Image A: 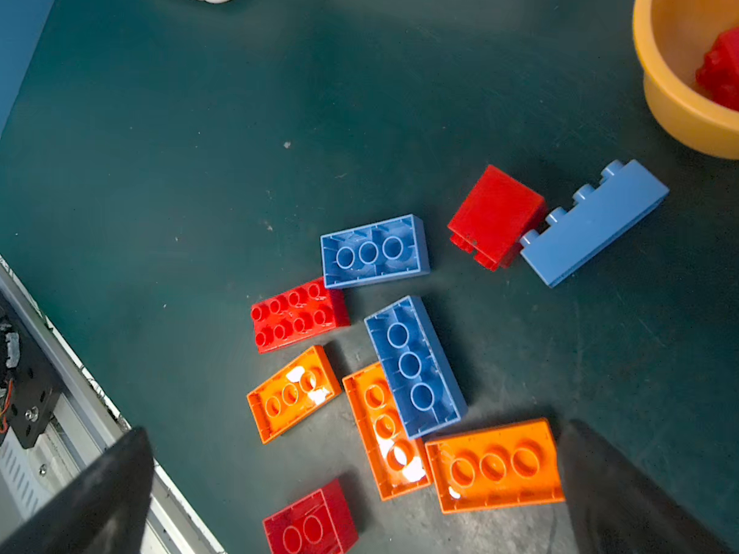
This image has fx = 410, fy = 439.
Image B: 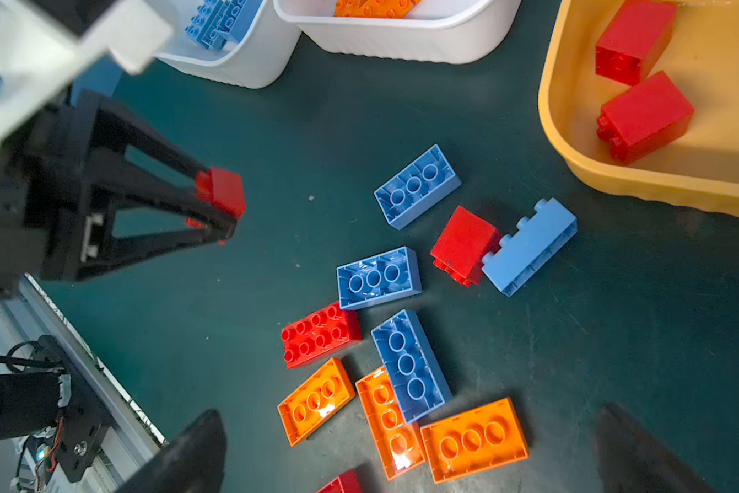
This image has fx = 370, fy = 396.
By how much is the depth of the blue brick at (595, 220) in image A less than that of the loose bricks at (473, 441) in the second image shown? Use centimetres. 5 centimetres
